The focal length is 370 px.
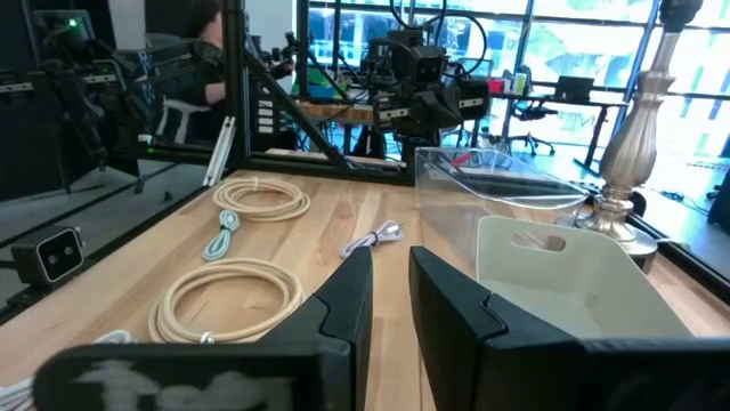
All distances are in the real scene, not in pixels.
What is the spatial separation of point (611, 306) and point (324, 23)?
15.265 feet

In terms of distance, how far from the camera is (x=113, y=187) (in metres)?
2.906

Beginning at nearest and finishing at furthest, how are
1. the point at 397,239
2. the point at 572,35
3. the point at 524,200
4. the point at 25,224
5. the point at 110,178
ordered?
the point at 524,200
the point at 397,239
the point at 25,224
the point at 110,178
the point at 572,35

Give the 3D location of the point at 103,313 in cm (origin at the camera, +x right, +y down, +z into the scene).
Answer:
(-24.0, 10.1, 34.1)

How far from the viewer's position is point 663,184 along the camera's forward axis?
3534 millimetres

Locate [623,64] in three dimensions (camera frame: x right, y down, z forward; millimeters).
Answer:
(2936, -1568, 4122)

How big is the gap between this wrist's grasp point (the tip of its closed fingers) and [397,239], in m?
0.412

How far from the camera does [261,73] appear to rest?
702mm

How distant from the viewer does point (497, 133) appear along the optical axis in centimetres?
428.9

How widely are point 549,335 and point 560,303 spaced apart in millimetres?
397

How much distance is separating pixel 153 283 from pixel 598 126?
4799mm

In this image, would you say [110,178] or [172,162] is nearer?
[172,162]

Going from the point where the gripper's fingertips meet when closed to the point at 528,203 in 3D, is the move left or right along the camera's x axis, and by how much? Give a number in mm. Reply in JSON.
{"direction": "right", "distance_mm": 174}

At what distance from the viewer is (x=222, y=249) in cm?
45.1

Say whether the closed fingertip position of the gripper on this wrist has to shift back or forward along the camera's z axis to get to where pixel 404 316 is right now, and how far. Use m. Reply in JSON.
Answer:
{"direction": "forward", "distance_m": 0.259}

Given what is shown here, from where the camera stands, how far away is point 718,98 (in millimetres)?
3794

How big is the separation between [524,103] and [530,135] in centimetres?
41.2

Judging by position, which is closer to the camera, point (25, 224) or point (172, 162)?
point (172, 162)

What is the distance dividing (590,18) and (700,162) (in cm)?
190.5

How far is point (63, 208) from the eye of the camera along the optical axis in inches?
99.10

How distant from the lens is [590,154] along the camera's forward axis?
4244 mm

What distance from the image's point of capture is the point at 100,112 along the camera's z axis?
0.726 metres

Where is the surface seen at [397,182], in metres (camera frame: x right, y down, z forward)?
(0.071, -0.044, 0.742)

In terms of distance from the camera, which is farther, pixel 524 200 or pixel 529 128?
pixel 529 128

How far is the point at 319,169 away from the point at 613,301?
21.35 inches

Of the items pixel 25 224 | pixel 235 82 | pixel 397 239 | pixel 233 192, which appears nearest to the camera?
pixel 397 239

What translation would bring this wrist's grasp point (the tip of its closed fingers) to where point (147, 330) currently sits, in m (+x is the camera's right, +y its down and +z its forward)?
(-0.200, 0.093, 0.216)
